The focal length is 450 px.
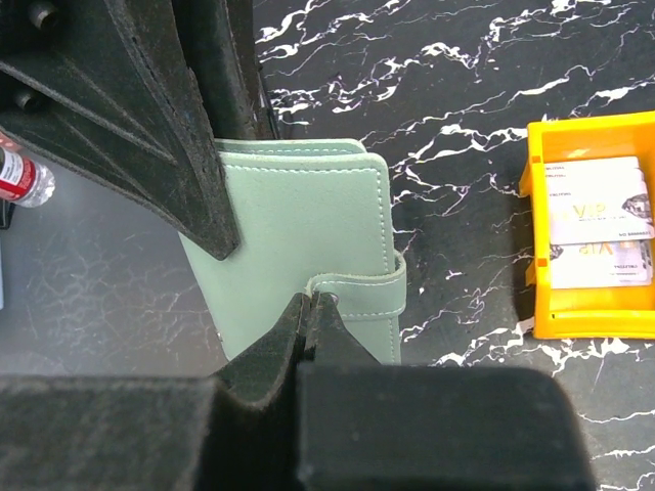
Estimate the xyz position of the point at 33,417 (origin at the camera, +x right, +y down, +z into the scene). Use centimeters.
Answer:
(-2.1, 1.2, 3.1)

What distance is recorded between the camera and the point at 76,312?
1.867 ft

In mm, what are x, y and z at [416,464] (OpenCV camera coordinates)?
(6, 14, 29)

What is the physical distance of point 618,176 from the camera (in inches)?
15.79

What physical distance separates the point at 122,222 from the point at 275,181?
519mm

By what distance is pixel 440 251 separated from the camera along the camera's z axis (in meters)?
0.450

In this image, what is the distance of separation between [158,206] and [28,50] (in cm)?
5.2

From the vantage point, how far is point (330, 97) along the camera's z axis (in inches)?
21.13

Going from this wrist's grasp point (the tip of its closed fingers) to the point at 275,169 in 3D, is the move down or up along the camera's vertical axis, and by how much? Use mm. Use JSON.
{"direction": "up", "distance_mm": 41}

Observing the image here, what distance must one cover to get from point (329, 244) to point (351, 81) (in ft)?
1.453

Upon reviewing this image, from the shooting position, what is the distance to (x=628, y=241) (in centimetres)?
39.2

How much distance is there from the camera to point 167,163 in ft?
0.430

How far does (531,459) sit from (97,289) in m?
0.621

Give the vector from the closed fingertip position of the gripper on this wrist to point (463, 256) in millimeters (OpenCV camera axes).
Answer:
(141, -8, 293)

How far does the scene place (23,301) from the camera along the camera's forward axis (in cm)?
60.3

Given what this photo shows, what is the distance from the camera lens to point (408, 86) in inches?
20.06

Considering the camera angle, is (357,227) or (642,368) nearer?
(357,227)

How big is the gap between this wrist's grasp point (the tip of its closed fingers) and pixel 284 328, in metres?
0.043

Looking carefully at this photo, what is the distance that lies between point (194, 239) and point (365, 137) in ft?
1.285

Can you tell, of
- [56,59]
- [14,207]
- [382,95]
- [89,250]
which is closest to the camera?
[56,59]

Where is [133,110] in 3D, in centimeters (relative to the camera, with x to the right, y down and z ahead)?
(-5.3, -3.7, 12.2)

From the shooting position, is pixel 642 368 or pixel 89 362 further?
pixel 89 362

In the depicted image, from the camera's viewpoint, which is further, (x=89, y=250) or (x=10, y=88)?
(x=89, y=250)

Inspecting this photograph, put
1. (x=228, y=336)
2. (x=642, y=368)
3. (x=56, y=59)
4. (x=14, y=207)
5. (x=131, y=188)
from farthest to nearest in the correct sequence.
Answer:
(x=14, y=207) > (x=642, y=368) > (x=228, y=336) > (x=131, y=188) > (x=56, y=59)

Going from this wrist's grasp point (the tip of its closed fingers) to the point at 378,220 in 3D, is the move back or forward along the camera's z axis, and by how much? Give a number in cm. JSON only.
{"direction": "back", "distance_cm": 1.9}

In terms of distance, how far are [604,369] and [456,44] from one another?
14.73 inches

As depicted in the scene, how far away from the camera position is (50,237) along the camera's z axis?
615 mm
